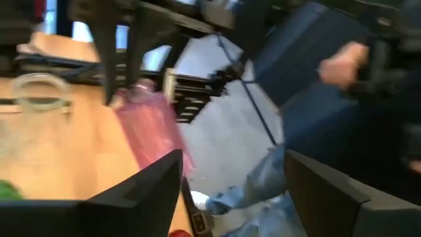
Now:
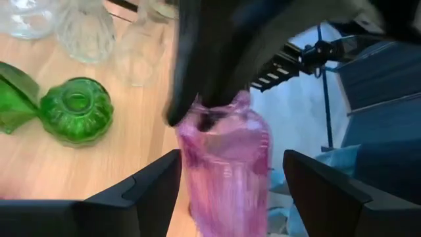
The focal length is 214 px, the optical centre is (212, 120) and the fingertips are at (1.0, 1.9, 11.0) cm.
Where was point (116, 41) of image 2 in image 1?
[13, 137]
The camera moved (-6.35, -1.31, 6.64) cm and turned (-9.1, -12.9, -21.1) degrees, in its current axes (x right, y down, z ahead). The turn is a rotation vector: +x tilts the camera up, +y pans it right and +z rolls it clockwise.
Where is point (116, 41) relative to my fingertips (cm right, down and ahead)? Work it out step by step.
Match in image 1: (13, 137)
Lens distortion: small, but the point shifts too little to triangulate reliably
Estimated depth ≈ 28.3 cm
Right of the camera ≈ -12.8 cm
Down from the camera ≈ -10.7 cm
Offset = (right, down, depth) - fingertips = (-12.8, -10.7, 28.3) - (1.0, 1.9, 11.0) = (-13.8, -12.6, 17.3) cm
Is that point where the fingertips would close? no
